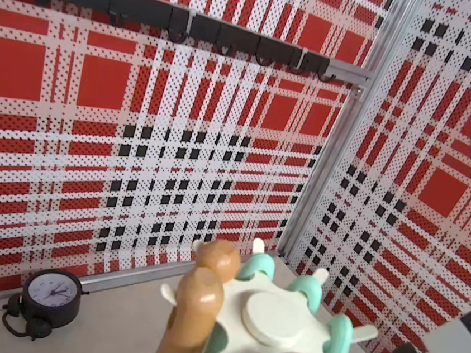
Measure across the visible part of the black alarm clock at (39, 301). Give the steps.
Physical size ~ 8.5 cm
Edge pixels: (23, 286), (64, 325)
Size in pixels = sqrt((64 - 23)**2 + (325 - 286)**2) = 57 px
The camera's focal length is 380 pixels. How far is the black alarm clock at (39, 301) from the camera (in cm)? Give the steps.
Distance = focal length * physical size / size in pixels = 380 * 8.5 / 57 = 56.7 cm
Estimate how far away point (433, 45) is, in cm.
74.1
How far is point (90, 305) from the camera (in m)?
0.649
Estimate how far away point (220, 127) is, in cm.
70.6
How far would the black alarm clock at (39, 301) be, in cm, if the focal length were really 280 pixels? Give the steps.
Distance = focal length * physical size / size in pixels = 280 * 8.5 / 57 = 41.8 cm
